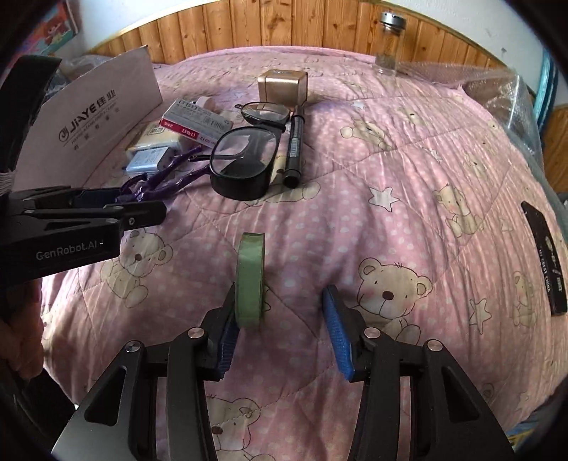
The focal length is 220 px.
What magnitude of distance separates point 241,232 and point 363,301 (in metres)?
0.090

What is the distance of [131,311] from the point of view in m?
0.113

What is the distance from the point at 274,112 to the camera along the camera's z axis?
0.675ft

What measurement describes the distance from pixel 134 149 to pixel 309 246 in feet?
0.663

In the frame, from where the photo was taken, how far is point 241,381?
0.096 m

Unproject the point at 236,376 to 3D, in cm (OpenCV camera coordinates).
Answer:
(-2.4, 7.5, 9.7)

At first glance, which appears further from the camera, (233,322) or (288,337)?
(288,337)

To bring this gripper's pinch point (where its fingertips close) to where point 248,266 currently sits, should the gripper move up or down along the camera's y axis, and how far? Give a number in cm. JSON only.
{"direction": "up", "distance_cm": 2.4}

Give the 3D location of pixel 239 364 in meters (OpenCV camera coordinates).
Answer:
(-0.022, 0.069, 0.101)

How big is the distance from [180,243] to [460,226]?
231 millimetres

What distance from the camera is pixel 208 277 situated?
5.03 inches

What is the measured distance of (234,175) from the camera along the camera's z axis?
15.8 centimetres

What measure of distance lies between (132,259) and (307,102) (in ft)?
0.898

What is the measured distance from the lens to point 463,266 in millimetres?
127

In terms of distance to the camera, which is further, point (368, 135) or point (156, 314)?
point (368, 135)

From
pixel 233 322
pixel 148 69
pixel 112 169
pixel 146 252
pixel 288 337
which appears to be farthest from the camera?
pixel 148 69

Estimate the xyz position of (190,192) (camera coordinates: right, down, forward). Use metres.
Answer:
(-0.074, -0.035, 0.167)

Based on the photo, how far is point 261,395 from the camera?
0.300 ft

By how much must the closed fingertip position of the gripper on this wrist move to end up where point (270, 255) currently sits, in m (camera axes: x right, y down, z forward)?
(-0.008, -0.024, 0.007)

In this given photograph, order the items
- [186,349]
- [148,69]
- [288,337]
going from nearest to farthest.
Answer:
[186,349] → [288,337] → [148,69]

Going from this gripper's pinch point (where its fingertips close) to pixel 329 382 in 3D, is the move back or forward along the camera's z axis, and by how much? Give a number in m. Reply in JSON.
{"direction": "back", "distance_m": 0.035}

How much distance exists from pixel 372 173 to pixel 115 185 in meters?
0.255

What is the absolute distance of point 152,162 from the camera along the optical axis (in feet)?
0.543

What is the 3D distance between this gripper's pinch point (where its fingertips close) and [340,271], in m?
0.038

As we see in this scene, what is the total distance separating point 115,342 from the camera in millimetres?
100

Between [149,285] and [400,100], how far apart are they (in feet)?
1.451
